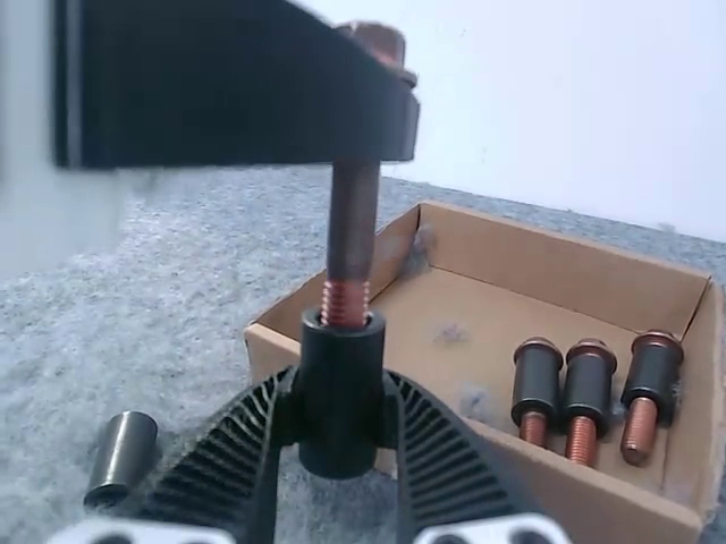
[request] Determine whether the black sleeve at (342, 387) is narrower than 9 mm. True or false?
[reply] False
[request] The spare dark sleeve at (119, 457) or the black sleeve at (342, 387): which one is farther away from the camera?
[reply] The spare dark sleeve
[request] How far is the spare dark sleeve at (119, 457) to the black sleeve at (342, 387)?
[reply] 115 mm
